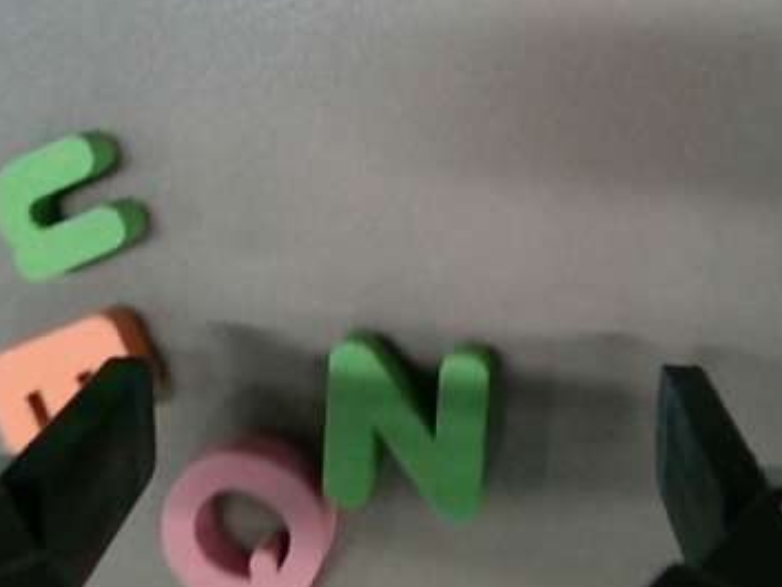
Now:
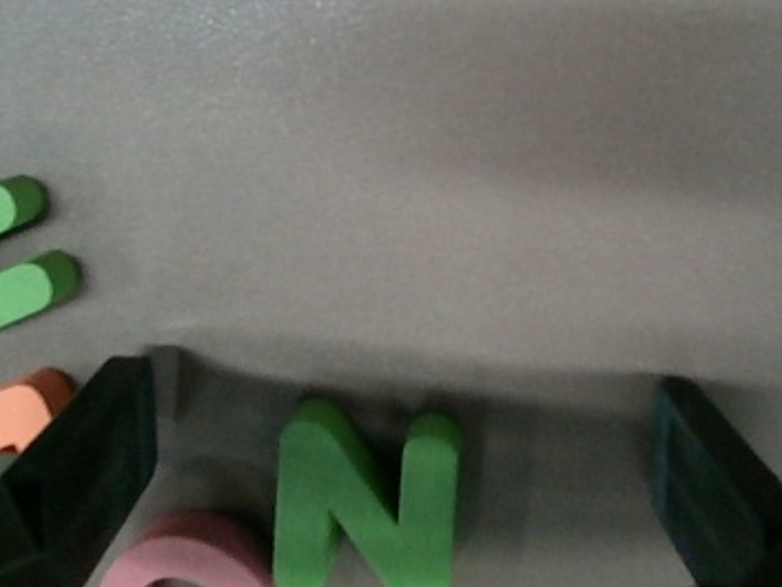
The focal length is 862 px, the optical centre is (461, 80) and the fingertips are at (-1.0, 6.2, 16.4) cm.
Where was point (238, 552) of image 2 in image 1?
[290, 467]
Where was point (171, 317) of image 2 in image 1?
[228, 263]
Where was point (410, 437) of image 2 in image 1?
[446, 364]
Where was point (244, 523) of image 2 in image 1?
[296, 442]
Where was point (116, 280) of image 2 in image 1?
[180, 225]
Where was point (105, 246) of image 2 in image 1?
[171, 195]
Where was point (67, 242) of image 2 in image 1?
[137, 190]
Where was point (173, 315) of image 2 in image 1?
[230, 261]
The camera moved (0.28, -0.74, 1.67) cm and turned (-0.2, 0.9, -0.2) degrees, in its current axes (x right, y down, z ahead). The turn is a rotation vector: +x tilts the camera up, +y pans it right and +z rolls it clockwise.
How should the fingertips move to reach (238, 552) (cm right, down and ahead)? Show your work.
Same point in image 1: (290, 467)
Lens distortion: small
Without the rotation = (290, 467) rotated by (0.2, -0.9, 0.2) degrees = (275, 464)
Disparity in y = 464 - 552 = -88 px
Pixels from centre = 464 - 80 = 384 px
Depth = (focal length * move down - pixels from centre * move ahead) / disparity = (862 * (-0.74) - 384 * 1.67) / (-88) = (-637.88 - 641.28) / (-88) = -1279.16 / (-88) = 14.5 cm
Right of the camera = (x - centre x) * depth / focal length = (238 - 461) * 14.5 / 862 = -3.8 cm
Down from the camera = (y - centre y) * depth / focal length = (552 - 80) * 14.5 / 862 = 7.9 cm
From the fingertips = (right, down, depth) - fingertips = (-3.8, 7.9, 14.5) - (-1.0, 6.2, 16.4) = (-2.8, 1.7, -1.9) cm
Between the fingers? maybe
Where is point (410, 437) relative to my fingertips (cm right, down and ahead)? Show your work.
Same point in image 1: (446, 364)
Lens distortion: small
Without the rotation = (446, 364) rotated by (0.2, -0.9, 0.2) degrees = (431, 361)
Disparity in y = 361 - 437 = -76 px
Pixels from centre = 361 - 80 = 281 px
Depth = (focal length * move down - pixels from centre * move ahead) / disparity = (862 * (-0.74) - 281 * 1.67) / (-76) = (-637.88 - 469.27) / (-76) = -1107.15 / (-76) = 14.6 cm
Right of the camera = (x - centre x) * depth / focal length = (410 - 461) * 14.6 / 862 = -0.9 cm
Down from the camera = (y - centre y) * depth / focal length = (437 - 80) * 14.6 / 862 = 6.0 cm
From the fingertips = (right, down, depth) - fingertips = (-0.9, 6.0, 14.6) - (-1.0, 6.2, 16.4) = (0.1, -0.2, -1.8) cm
Between the fingers? yes
